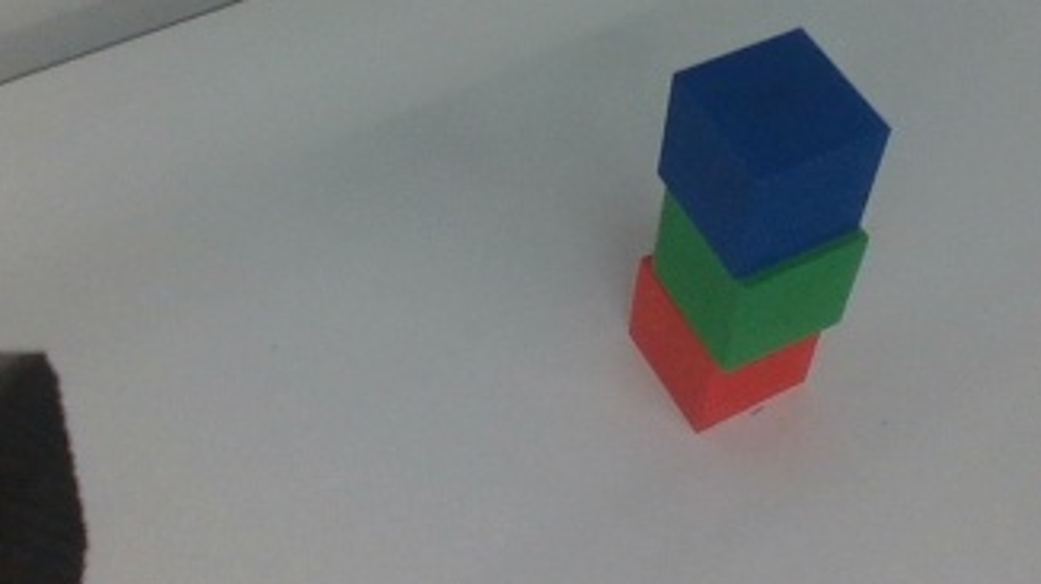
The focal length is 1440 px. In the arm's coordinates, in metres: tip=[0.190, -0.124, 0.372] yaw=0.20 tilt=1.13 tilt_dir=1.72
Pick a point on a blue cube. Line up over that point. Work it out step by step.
Blue cube: pixel (777, 135)
Where the gripper would land: below the image
Offset right in the image ~ 0.078 m
Offset up in the image ~ 0.225 m
Image right, in the arm's axes = (cos(yaw), sin(yaw)) = (cos(0.20), sin(0.20)) = (0.980, 0.199)
Image up, in the arm's axes = (-sin(yaw), cos(yaw)) = (-0.199, 0.980)
Move = offset right * image right + offset up * image up = 0.078 * (0.980, 0.199) + 0.225 * (-0.199, 0.980) = (0.032, 0.236) m
New position = tip + move = (0.190, -0.124) + (0.032, 0.236) = (0.222, 0.112) m
Length of the move = sqrt(0.032**2 + 0.236**2) = 0.238 m
Lined up before moving (within 0.02 m)? 0.238 >= 0.02, so no
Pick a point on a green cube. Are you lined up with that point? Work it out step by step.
Green cube: pixel (755, 314)
Where the gripper would land: below the image
Offset right in the image ~ 0.080 m
Offset up in the image ~ 0.204 m
Image right, in the arm's axes = (cos(yaw), sin(yaw)) = (cos(0.20), sin(0.20)) = (0.980, 0.199)
Image up, in the arm's axes = (-sin(yaw), cos(yaw)) = (-0.199, 0.980)
Move = offset right * image right + offset up * image up = 0.080 * (0.980, 0.199) + 0.204 * (-0.199, 0.980) = (0.038, 0.216) m
New position = tip + move = (0.190, -0.124) + (0.038, 0.216) = (0.228, 0.092) m
Length of the move = sqrt(0.038**2 + 0.216**2) = 0.219 m
Lined up (within 0.02 m)? 0.219 >= 0.02, so no
